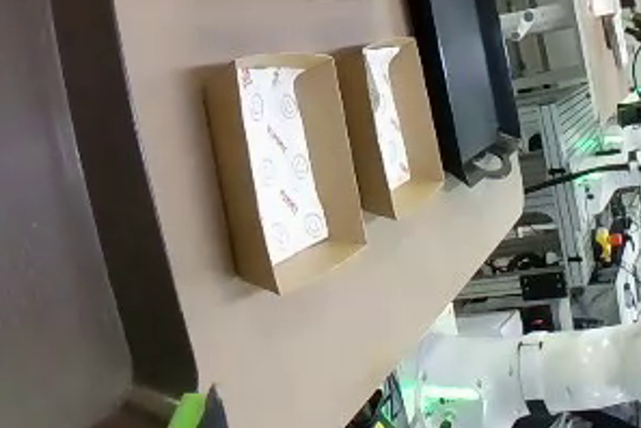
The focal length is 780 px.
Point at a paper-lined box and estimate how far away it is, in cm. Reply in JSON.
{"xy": [285, 161], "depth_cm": 53.6}
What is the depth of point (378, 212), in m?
0.644
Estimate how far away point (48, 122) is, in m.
0.333
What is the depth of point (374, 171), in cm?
62.6
